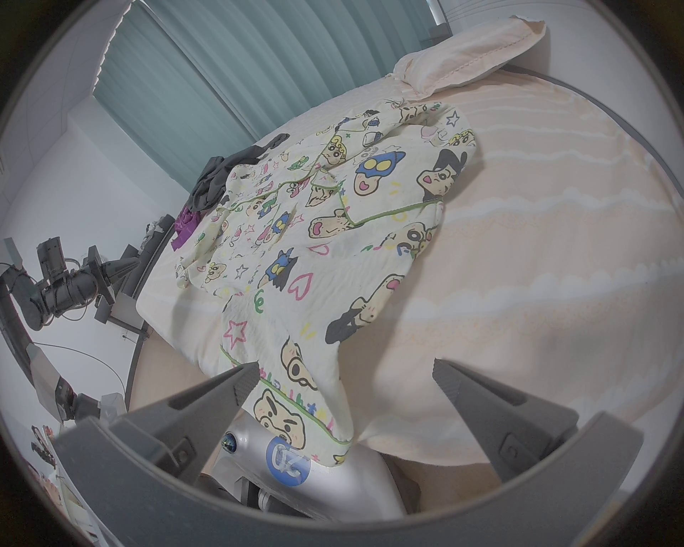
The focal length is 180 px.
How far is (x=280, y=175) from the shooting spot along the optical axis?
335 millimetres

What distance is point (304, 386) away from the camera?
11.2 centimetres

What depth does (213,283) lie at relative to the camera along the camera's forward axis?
22.4 cm

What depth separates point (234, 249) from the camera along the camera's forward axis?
0.26m

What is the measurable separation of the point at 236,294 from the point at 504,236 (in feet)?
0.79

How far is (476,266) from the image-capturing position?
0.340ft

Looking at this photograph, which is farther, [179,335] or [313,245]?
[179,335]

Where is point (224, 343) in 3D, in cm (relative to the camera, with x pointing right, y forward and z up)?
(-10.7, 14.2, -6.3)

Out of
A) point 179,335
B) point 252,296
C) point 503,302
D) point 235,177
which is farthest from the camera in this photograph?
point 235,177

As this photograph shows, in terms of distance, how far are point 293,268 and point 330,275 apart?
3.6 cm

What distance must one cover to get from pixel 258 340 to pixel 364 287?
0.10 metres

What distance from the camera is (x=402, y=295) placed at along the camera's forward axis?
12.1cm

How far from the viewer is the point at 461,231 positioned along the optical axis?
0.395 ft

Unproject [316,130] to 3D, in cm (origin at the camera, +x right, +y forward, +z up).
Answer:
(-7.7, 45.1, 41.8)

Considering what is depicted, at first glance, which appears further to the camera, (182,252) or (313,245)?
(182,252)

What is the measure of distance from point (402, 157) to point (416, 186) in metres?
0.03

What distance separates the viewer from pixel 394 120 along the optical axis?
0.20 m

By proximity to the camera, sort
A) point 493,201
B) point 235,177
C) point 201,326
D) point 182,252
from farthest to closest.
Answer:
point 182,252 → point 235,177 → point 201,326 → point 493,201

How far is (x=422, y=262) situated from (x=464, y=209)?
60 mm

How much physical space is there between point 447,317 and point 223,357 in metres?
0.18

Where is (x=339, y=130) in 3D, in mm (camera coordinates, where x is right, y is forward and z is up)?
(-5, 238, 219)

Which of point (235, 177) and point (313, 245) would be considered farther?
point (235, 177)

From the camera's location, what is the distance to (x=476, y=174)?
136 millimetres
